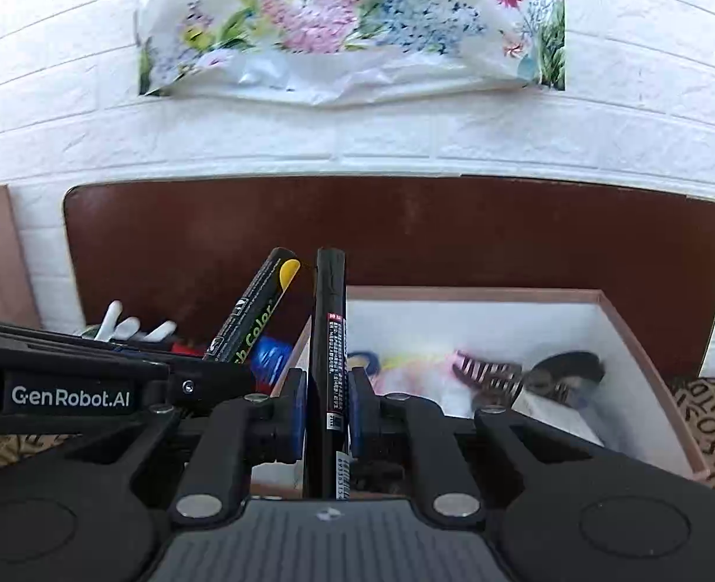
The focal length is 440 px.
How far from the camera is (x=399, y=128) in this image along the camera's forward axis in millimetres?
440

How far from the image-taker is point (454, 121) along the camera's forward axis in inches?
16.99

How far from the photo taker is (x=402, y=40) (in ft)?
1.236

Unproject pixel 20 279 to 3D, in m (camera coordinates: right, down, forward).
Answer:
(-0.514, -0.013, 0.525)

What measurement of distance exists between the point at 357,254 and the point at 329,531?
41.7cm

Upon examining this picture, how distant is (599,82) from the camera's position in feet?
1.298

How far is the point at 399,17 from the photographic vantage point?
363 mm

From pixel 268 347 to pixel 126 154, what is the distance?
0.298 meters

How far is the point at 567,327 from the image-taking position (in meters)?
0.439

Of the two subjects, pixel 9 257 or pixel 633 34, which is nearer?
pixel 633 34

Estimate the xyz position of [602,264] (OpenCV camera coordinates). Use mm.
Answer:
(271, -27, 430)

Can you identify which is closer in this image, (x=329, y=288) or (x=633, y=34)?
(x=329, y=288)

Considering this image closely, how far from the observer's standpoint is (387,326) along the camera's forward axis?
0.473 m

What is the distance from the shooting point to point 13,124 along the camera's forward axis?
0.460 meters

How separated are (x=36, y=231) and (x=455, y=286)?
1.937 ft

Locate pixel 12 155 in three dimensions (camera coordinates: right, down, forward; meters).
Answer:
(-0.510, -0.198, 0.479)

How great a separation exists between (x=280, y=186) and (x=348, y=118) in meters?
0.103

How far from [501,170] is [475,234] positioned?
8.1 centimetres

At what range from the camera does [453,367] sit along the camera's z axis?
42.7 centimetres

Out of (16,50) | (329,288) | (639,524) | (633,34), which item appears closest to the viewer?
(639,524)

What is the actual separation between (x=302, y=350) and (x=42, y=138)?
0.477m

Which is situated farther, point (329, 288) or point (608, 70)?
point (608, 70)

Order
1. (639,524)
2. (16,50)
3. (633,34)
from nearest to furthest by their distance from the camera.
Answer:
(639,524) < (633,34) < (16,50)
